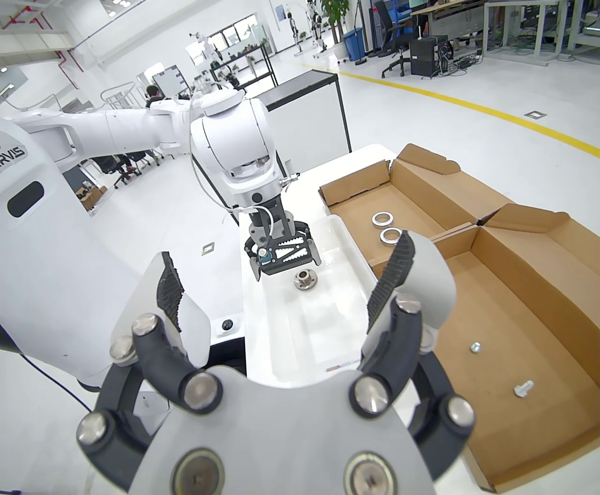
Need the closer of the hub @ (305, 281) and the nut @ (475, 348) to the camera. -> The nut
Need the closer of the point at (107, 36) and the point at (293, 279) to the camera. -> The point at (293, 279)
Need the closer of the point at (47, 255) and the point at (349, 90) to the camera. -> The point at (47, 255)
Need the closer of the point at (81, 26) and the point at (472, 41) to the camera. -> The point at (472, 41)
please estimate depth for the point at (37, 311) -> 30.5 cm
